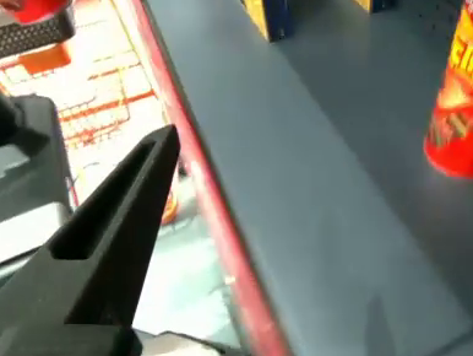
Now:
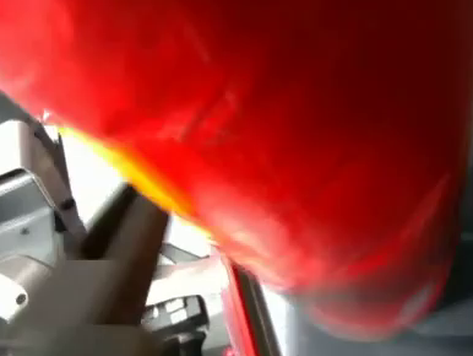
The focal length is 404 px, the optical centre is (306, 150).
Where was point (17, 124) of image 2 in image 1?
[57, 206]
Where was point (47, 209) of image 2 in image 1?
hidden
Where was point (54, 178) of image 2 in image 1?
hidden
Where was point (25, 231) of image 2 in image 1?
hidden
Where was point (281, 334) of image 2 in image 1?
[279, 307]
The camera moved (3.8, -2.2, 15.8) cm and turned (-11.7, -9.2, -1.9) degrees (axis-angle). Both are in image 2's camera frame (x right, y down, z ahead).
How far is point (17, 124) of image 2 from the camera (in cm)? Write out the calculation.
Same point in image 1: (57, 206)
Lens distortion: small
With the camera's turn undone = (57, 206) rotated by (11.7, 9.2, 1.9) degrees = (140, 115)
Parallax in x = 140 - 17 = 123 px
Pixels from centre = 140 - 306 = -166 px
Depth = (focal length * move right - pixels from centre * move ahead) / parallax = (404 * 3.8 - (-166) * 15.8) / 123 = (1535.2 - (-2622.8)) / 123 = 4158 / 123 = 33.8 cm
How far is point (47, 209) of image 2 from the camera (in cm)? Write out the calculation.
Same point in image 1: hidden, so can't triangulate
Depth by eye: about 32.6 cm
